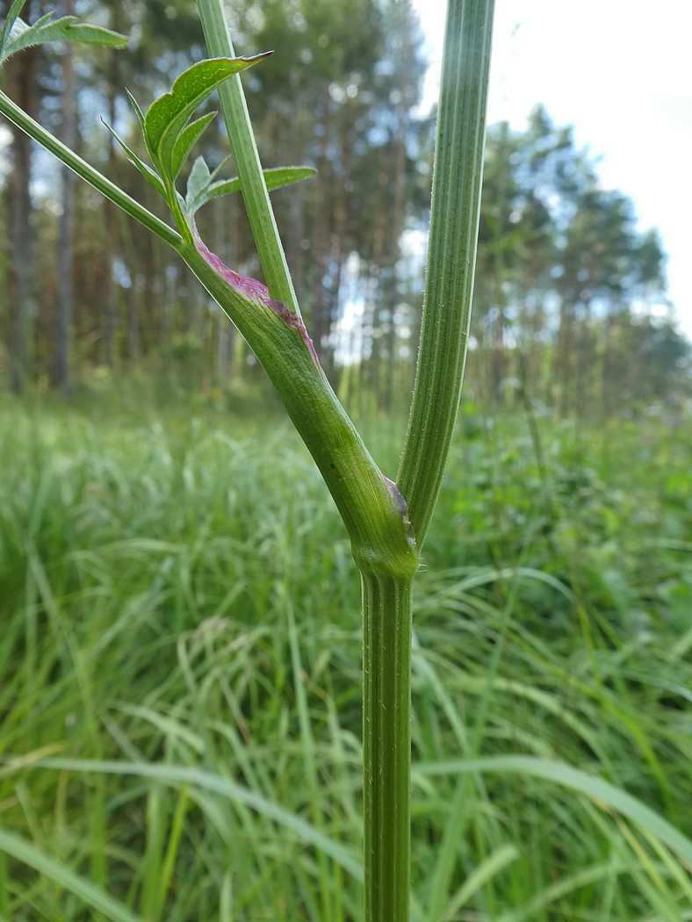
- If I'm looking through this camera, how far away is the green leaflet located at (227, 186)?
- 12.2 cm
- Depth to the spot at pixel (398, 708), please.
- 11.1 cm
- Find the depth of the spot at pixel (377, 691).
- 11.2 cm
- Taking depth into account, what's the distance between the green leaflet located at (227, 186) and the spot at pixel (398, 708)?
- 7.4 cm
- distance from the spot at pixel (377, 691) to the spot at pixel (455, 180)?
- 6.5 cm
